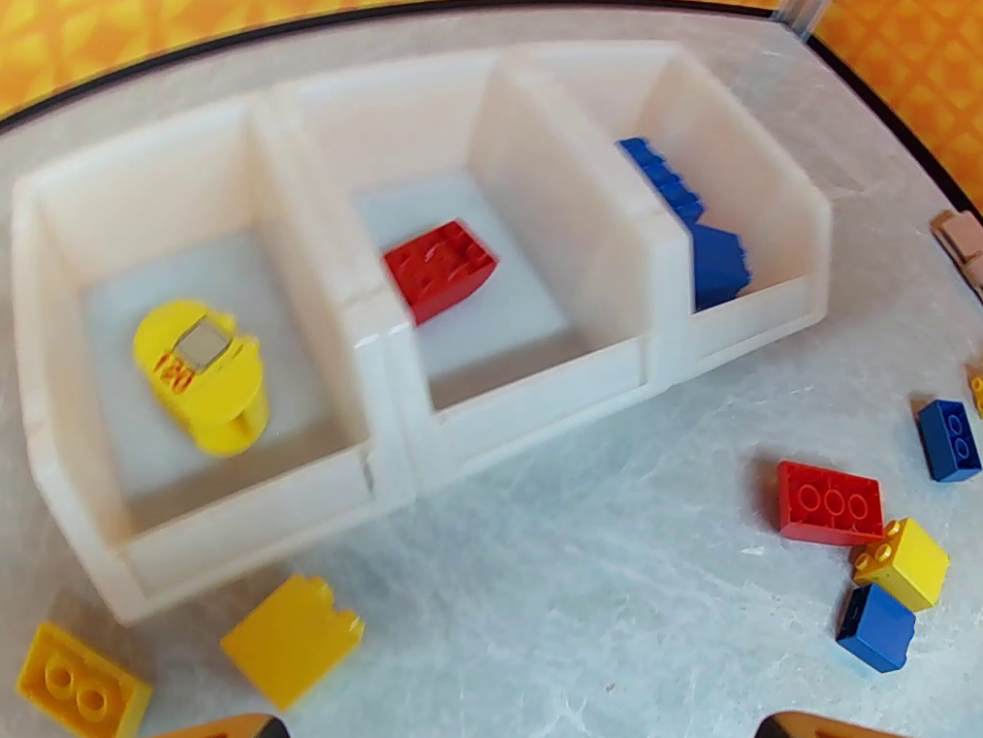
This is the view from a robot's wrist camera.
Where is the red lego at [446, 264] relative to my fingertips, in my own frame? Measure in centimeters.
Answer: 1.1 cm to the left, 1.4 cm up and 22.8 cm forward in the hand's frame.
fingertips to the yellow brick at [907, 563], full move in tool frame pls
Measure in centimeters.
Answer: The hand-frame displacement from the fingertips to the yellow brick at [907, 563] is 20.7 cm to the right, 10.0 cm down and 13.5 cm forward.
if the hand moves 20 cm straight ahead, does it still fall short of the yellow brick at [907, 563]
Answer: No.
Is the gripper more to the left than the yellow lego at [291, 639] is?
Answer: No.
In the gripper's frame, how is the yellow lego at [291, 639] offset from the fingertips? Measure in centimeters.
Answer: Measured from the fingertips in the gripper frame, the yellow lego at [291, 639] lies 6.2 cm to the left, 7.2 cm down and 8.6 cm forward.
